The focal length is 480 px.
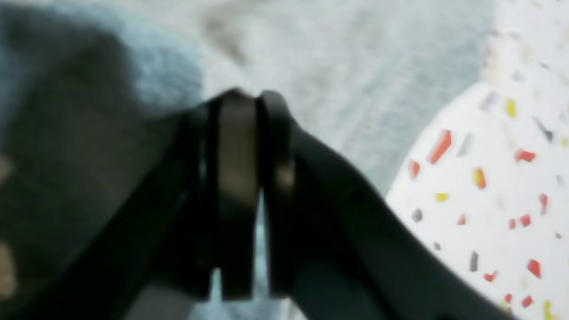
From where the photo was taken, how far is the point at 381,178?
214 millimetres

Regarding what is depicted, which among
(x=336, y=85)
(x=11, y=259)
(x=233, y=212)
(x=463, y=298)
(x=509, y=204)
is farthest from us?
(x=509, y=204)

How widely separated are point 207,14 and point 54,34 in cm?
5.2

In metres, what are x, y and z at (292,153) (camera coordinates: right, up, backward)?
(0.001, 0.001, -0.093)

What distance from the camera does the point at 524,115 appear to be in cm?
27.8

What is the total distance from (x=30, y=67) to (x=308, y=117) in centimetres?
9.9

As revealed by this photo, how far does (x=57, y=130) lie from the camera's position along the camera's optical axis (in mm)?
136

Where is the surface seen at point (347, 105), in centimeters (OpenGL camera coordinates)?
(2.6, 2.3, -20.1)

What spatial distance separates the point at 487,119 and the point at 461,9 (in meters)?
0.06

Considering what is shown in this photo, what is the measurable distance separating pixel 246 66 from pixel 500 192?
16.5 cm

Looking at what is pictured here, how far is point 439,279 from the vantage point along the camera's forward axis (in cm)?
6.7

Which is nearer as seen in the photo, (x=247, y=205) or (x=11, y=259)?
(x=247, y=205)

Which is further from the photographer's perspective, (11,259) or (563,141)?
(563,141)

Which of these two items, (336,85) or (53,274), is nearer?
(53,274)

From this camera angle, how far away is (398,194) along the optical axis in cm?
22.0

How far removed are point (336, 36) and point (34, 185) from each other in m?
0.13

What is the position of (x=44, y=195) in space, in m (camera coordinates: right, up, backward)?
(-0.069, -0.010, -0.134)

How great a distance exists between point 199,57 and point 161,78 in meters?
0.02

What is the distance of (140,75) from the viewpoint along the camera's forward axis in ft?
0.49

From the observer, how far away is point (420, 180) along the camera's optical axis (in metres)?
0.23

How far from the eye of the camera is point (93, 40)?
0.462 ft

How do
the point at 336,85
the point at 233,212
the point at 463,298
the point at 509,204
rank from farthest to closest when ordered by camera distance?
the point at 509,204
the point at 336,85
the point at 233,212
the point at 463,298

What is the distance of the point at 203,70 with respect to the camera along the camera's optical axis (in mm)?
162
